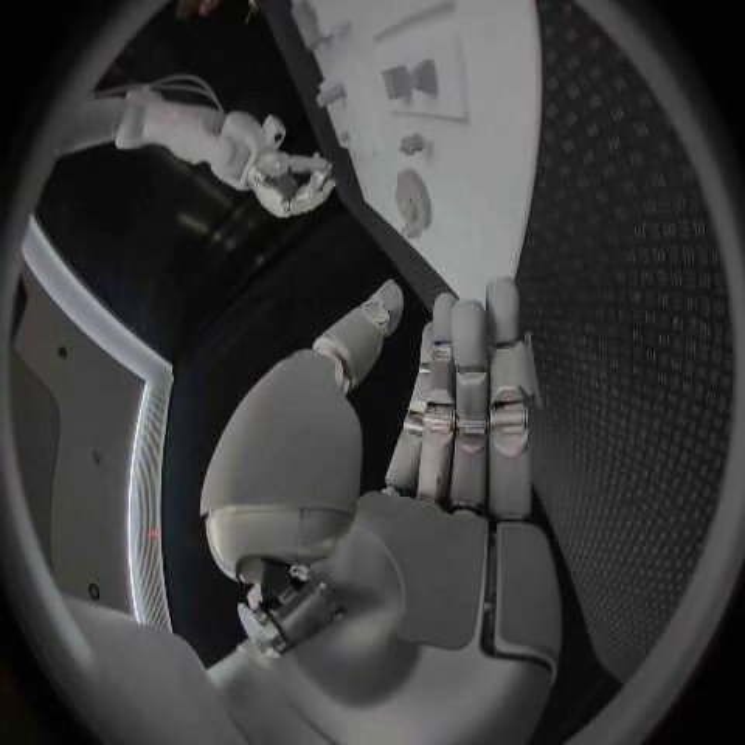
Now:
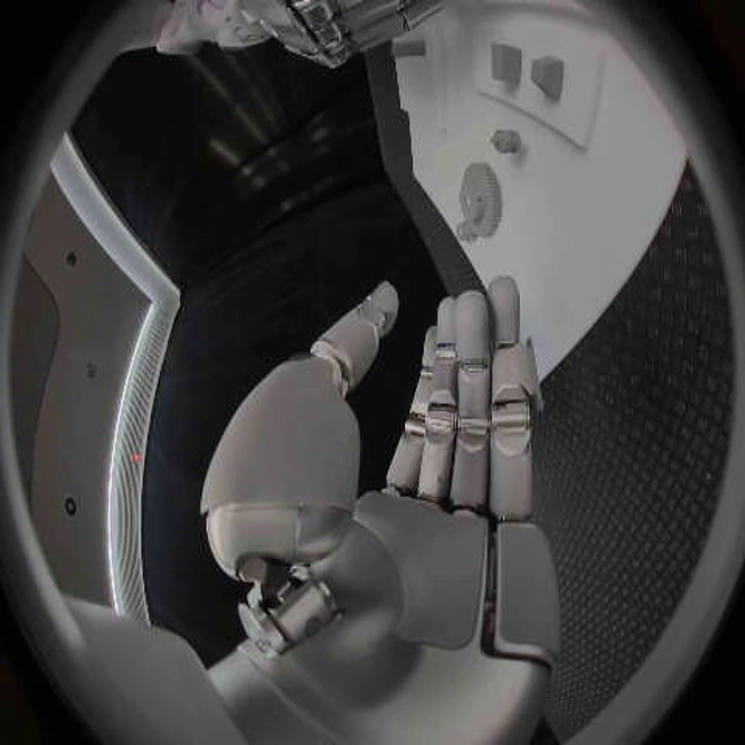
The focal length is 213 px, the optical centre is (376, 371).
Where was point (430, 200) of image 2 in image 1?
[381, 217]
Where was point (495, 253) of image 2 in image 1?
[436, 240]
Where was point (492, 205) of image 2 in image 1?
[421, 201]
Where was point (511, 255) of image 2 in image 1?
[446, 235]
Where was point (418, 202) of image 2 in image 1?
[372, 222]
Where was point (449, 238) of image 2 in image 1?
[401, 243]
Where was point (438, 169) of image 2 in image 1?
[380, 188]
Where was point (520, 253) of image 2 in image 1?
[452, 230]
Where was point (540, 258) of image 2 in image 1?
[466, 226]
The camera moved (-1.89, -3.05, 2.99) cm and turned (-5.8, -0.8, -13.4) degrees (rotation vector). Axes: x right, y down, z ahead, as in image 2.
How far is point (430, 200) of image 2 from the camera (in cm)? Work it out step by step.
In image 1: (381, 217)
Lens distortion: too large to triangulate
Depth ≈ 30.9 cm
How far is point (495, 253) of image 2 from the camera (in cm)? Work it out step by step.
In image 1: (436, 240)
Lens distortion: too large to triangulate
Depth ≈ 18.8 cm
